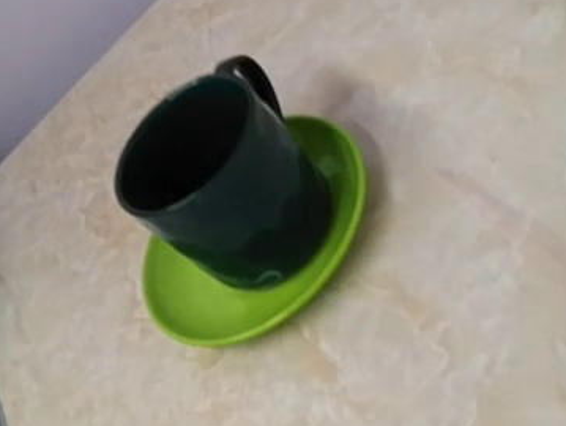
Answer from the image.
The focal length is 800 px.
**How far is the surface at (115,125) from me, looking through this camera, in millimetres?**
638 millimetres

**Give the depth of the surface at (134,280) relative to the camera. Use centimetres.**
50.7 centimetres

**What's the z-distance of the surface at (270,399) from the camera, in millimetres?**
390 millimetres

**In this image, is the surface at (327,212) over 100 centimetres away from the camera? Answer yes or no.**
No

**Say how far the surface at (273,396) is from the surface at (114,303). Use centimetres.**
15.8 centimetres

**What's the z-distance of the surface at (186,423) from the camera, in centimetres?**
41.2 centimetres

